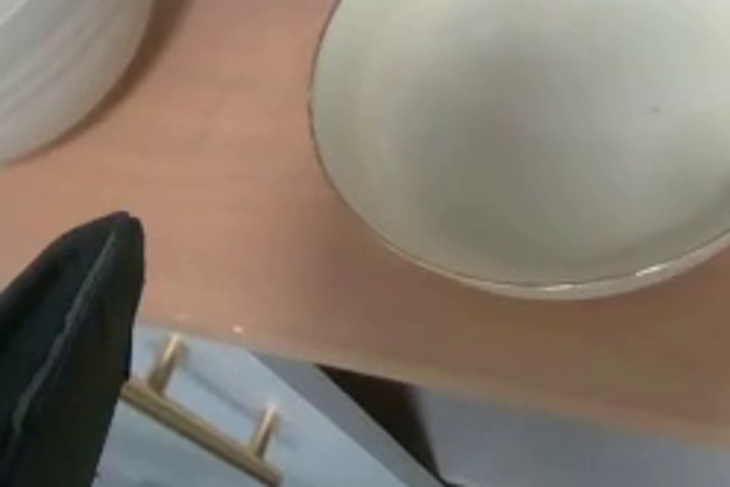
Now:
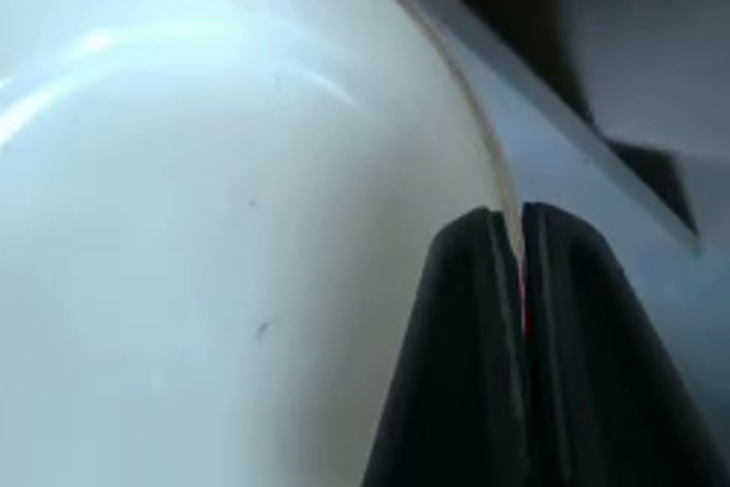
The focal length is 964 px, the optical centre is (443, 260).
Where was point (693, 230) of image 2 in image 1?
out of view
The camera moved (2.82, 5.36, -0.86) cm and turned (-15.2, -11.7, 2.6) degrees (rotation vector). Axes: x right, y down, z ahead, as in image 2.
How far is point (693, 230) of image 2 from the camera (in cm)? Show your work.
In image 1: out of view, so can't triangulate
Depth ≈ 89.3 cm
